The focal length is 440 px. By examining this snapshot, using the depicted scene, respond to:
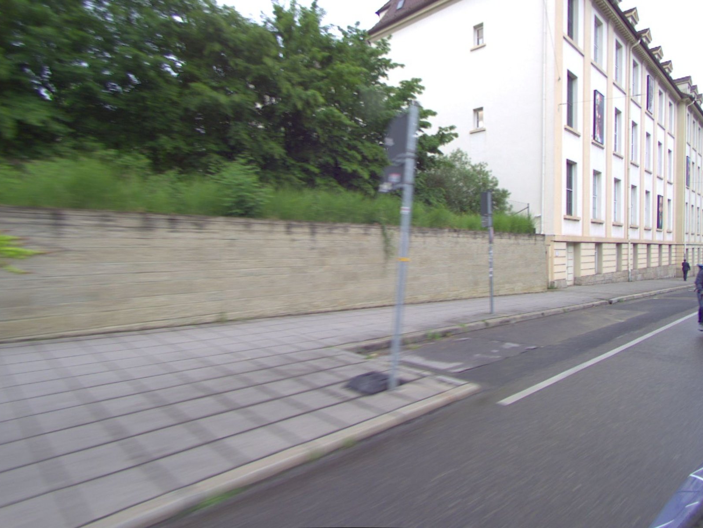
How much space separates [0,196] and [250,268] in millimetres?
4306

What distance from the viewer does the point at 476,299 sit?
47.8 ft

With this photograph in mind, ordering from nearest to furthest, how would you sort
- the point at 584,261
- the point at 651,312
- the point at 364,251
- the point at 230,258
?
1. the point at 230,258
2. the point at 364,251
3. the point at 651,312
4. the point at 584,261

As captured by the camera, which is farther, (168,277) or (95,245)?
(168,277)

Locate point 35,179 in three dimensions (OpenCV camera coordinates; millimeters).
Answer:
(-5102, -1306, 7052)

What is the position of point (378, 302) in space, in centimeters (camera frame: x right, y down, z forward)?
(73, 104, 1207)

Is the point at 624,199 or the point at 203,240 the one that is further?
the point at 624,199

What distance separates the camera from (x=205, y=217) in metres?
8.65

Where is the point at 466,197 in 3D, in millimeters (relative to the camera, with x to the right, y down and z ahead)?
(5353, -2985, 20293)

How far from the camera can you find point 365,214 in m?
12.4

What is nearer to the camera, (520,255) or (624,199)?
(520,255)

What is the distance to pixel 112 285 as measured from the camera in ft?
24.4

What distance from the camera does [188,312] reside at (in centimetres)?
835

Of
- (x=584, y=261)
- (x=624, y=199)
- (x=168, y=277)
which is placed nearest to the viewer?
(x=168, y=277)

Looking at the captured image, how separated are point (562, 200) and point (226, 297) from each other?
1985 centimetres

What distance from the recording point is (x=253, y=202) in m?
9.37

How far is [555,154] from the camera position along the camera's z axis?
73.1 ft

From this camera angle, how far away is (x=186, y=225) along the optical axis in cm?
836

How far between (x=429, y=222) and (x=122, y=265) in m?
9.93

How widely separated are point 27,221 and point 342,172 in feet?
33.0

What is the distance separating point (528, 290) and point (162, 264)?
1552cm

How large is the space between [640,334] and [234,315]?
856cm

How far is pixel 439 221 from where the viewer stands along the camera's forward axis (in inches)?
590
